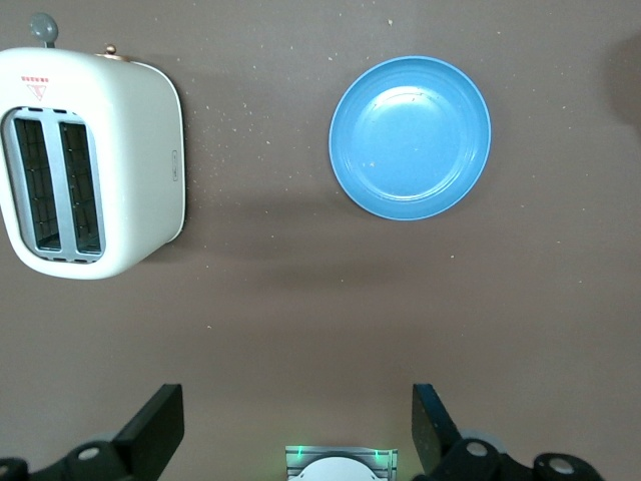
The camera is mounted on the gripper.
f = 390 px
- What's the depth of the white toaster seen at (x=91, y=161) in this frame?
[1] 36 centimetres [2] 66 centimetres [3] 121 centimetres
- [1] 36 centimetres
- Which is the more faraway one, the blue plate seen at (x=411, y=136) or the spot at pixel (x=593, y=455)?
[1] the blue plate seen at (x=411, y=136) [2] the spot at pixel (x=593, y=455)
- [2] the spot at pixel (x=593, y=455)
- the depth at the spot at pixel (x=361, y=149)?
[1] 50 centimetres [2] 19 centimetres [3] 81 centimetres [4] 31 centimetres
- [1] 50 centimetres
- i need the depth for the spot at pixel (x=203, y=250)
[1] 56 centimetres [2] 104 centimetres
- [1] 56 centimetres
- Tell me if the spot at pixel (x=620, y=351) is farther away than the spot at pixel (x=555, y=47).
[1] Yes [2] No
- [1] Yes
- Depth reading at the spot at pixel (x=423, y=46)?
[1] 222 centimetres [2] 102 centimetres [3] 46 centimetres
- [3] 46 centimetres
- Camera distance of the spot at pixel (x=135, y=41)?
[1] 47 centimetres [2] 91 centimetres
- [1] 47 centimetres
